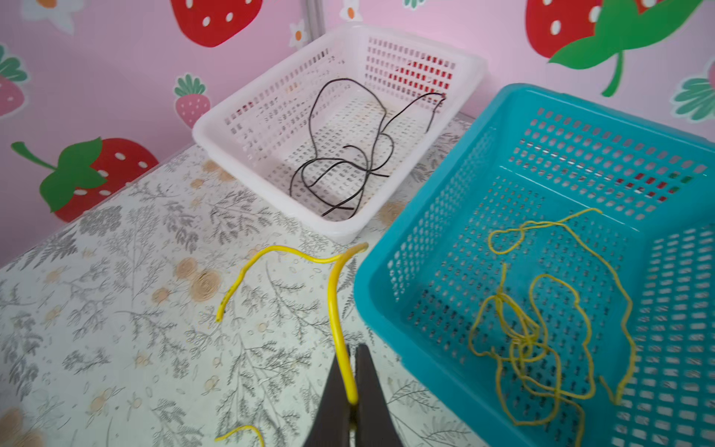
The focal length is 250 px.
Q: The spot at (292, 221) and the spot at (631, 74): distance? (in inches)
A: 18.5 inches
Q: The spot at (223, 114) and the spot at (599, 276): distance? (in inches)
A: 19.7 inches
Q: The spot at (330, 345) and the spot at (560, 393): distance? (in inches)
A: 8.4 inches
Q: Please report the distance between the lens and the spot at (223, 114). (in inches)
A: 13.2 inches
